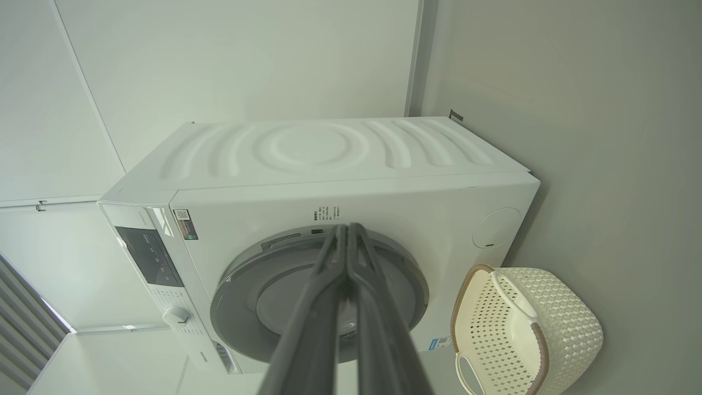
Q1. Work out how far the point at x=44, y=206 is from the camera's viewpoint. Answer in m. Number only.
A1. 0.870

